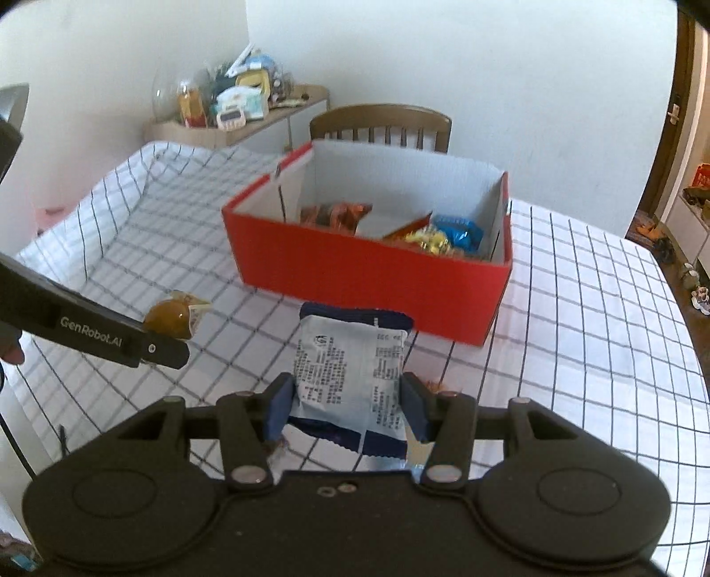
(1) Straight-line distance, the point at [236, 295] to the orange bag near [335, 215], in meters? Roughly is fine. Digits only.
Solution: 0.15
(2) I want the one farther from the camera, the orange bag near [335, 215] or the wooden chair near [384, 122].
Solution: wooden chair
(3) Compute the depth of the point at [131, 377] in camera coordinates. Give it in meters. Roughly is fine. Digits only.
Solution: 0.29
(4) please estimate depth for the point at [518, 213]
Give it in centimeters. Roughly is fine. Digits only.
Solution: 49
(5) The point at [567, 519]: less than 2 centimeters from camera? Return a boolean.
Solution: False
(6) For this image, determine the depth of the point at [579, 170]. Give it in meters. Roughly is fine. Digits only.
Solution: 0.92
